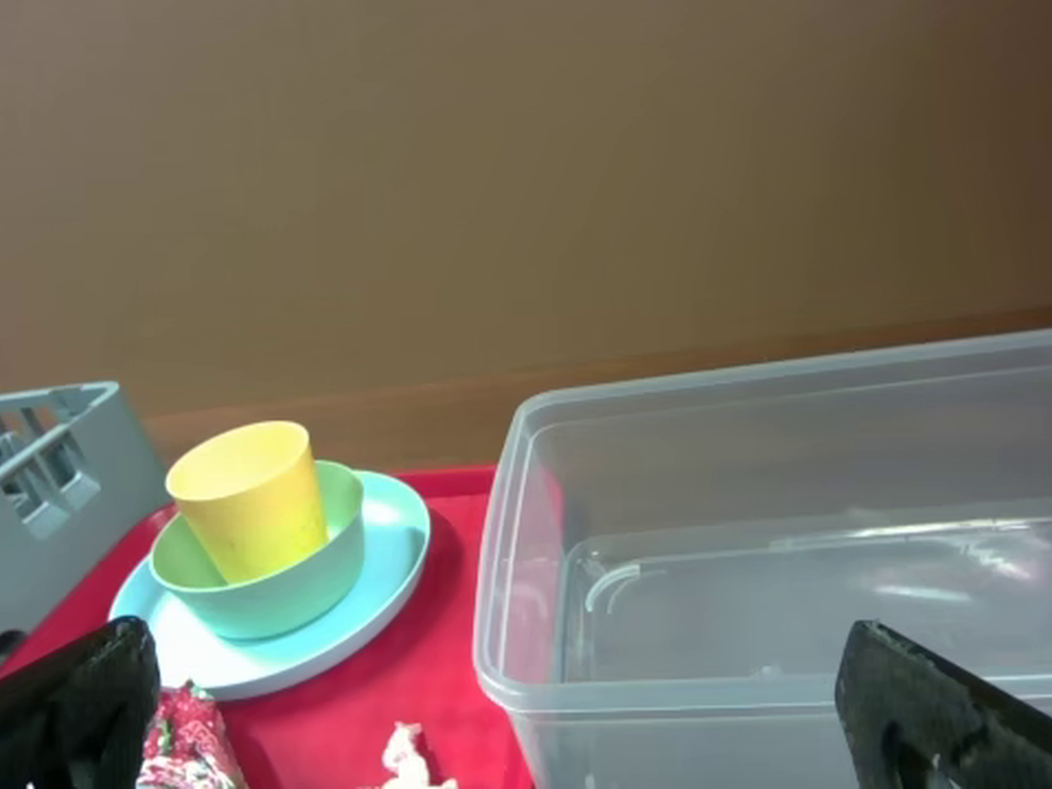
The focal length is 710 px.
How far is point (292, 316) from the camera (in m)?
0.645
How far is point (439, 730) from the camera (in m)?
0.304
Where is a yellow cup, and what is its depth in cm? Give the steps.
Location: (244, 483)
Endpoints: (191, 525), (315, 476)
Size in the image = sqrt((315 - 191)^2 + (525 - 476)^2) = 133 px
True size ≈ 6.4 cm
Distance from the camera = focal length * true size / size in the image = 710 * 6.4 / 133 = 34.2 cm
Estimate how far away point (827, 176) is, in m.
0.533
